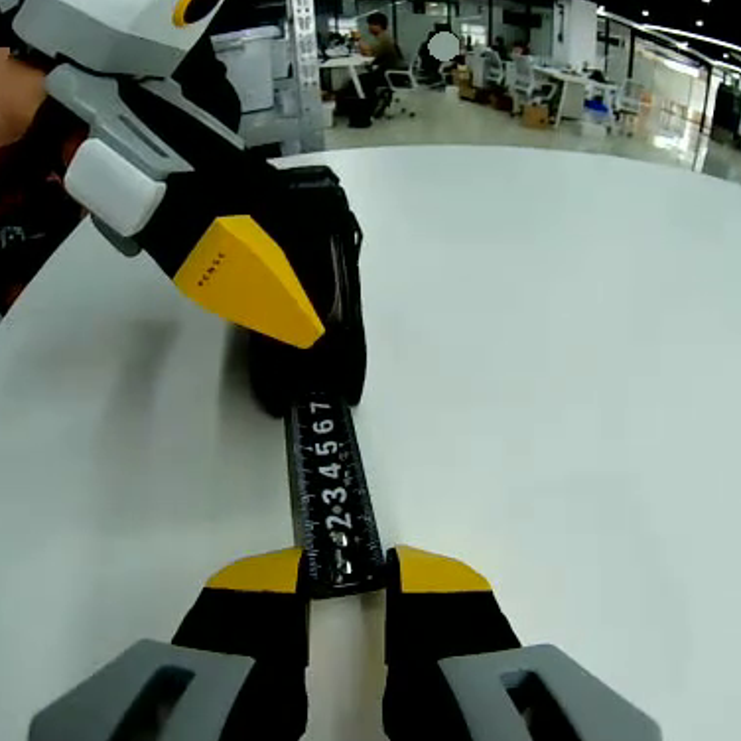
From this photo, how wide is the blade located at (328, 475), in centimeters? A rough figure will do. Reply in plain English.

The blade located at (328, 475) measures 2 centimeters across.

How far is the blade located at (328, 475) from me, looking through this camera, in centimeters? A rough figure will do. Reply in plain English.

Seen from the camera, the blade located at (328, 475) lies at a depth of 13 centimeters.

